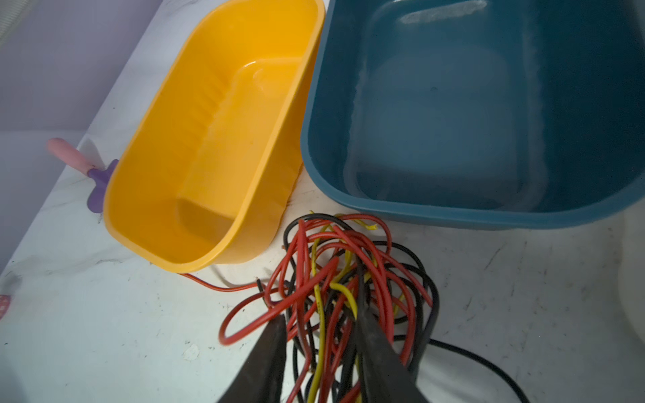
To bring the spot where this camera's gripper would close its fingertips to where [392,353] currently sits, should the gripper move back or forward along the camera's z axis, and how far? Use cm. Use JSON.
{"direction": "back", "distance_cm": 2.4}

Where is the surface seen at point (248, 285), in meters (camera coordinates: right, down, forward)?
(-0.062, 0.074, 0.198)

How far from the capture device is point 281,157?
0.552ft

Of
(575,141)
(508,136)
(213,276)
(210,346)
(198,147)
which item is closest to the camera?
(575,141)

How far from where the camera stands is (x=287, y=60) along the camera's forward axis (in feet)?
0.87

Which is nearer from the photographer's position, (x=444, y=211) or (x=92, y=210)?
(x=444, y=211)

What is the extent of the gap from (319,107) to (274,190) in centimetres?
6.6

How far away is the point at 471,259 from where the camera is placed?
0.15 metres

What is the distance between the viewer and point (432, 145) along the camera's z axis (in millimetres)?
180

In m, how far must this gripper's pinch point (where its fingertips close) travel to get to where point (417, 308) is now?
0.07

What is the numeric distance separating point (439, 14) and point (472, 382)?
279 mm

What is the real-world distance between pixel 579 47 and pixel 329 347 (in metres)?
0.22

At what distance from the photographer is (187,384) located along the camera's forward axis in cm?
19.0

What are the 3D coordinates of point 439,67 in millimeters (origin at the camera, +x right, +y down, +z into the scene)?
(107, -105, 200)

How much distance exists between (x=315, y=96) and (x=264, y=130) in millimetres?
109

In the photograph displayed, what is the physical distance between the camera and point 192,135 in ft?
0.85

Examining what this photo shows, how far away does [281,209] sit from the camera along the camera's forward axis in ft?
0.65

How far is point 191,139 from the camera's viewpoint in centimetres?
26.0

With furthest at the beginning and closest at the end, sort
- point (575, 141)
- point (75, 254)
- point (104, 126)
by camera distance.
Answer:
point (104, 126) > point (75, 254) > point (575, 141)

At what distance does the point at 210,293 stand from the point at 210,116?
0.622 feet

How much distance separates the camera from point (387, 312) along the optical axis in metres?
0.11

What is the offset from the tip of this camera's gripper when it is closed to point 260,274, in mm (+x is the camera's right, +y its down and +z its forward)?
(-50, 15, 104)

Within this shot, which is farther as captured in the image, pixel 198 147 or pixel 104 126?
pixel 104 126

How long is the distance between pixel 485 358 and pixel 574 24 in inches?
7.80

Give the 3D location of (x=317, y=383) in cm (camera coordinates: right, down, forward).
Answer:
(-0.1, 8.2, 10.5)

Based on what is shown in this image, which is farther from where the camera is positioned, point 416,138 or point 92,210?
point 92,210

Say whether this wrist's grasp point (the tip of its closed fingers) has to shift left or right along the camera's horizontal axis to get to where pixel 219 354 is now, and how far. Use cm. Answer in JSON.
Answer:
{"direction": "left", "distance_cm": 8.2}
